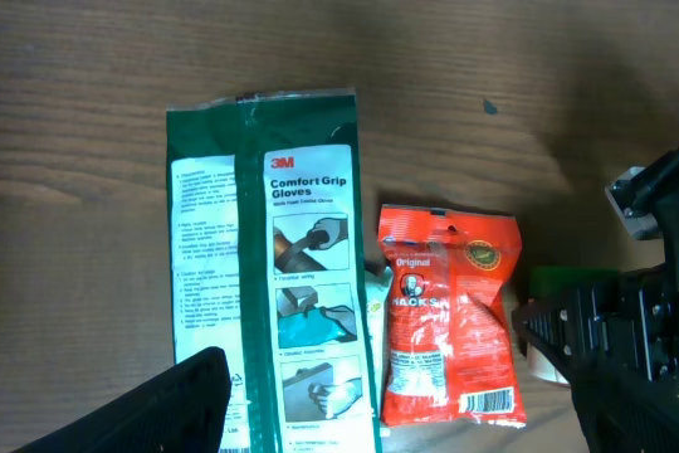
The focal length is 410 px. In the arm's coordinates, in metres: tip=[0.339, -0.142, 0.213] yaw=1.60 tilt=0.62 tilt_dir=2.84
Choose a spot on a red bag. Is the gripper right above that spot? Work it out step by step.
Red bag: at (448, 313)
Spot straight below the gripper: (336, 311)
Offset right in the image ≈ 0.080 m
Offset up in the image ≈ -0.003 m
Image right, in the arm's axes = (cos(yaw), sin(yaw)) = (cos(1.60), sin(1.60)) = (-0.029, 1.000)
Image up, in the arm's axes = (-sin(yaw), cos(yaw)) = (-1.000, -0.029)
Move = offset right × image right + offset up × image up = 0.080 × (-0.029, 1.000) + (-0.003) × (-1.000, -0.029) = (0.001, 0.080) m
New position = tip + move = (0.339, -0.142) + (0.001, 0.080) = (0.340, -0.062) m
Length of the move = √(0.001² + 0.080²) = 0.080 m
Lined up (within 0.02 m)? 0.080 ≥ 0.02, so no
